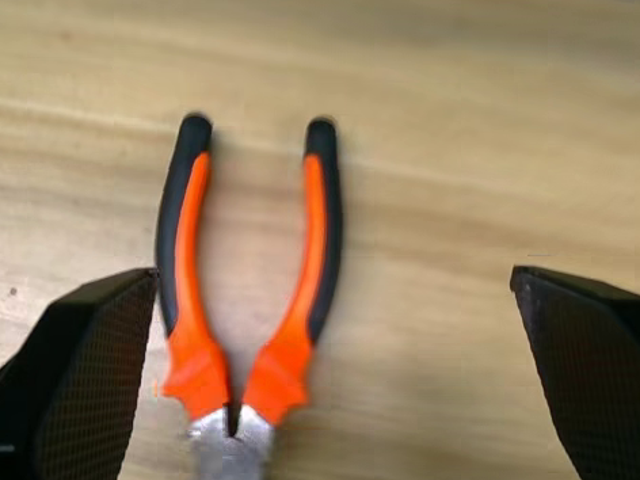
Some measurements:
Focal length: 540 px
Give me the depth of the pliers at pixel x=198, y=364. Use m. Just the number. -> 0.164
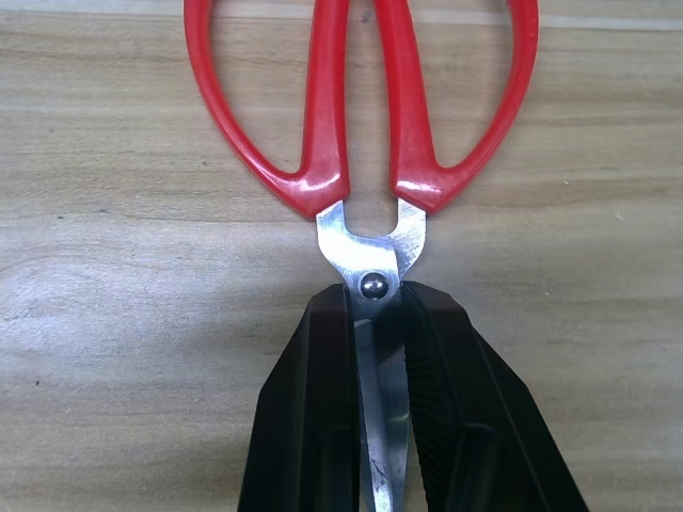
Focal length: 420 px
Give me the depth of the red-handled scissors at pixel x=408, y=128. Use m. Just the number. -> 0.102
